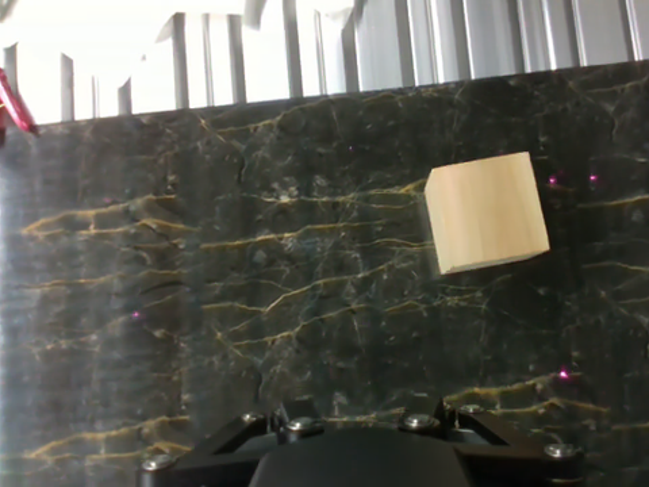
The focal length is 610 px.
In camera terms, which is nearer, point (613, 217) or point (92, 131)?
point (613, 217)

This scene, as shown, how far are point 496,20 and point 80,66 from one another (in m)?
0.295

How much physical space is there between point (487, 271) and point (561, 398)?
0.095 metres

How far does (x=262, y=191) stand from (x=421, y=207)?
0.357 feet

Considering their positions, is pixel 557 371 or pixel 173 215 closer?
pixel 557 371

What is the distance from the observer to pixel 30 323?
0.422m

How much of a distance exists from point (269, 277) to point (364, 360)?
0.084 m

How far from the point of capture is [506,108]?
16.35 inches

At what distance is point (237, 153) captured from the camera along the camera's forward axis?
16.77 inches

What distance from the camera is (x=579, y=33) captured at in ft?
1.378

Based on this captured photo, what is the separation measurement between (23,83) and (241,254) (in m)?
0.196

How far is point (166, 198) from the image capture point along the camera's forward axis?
1.396 feet

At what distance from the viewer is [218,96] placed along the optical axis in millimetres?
434

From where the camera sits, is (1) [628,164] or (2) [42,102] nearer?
(1) [628,164]

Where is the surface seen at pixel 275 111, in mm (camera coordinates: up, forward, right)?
(92, 428, -34)

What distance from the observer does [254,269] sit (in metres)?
0.415

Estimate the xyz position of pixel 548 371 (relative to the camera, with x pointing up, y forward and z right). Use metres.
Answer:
(-0.084, 0.391, 0.146)

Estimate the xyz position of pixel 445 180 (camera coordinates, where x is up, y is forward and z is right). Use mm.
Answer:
(37, 357, 72)

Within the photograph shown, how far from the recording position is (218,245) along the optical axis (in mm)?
419

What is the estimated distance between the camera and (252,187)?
422 millimetres

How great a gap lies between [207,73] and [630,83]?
0.970 ft
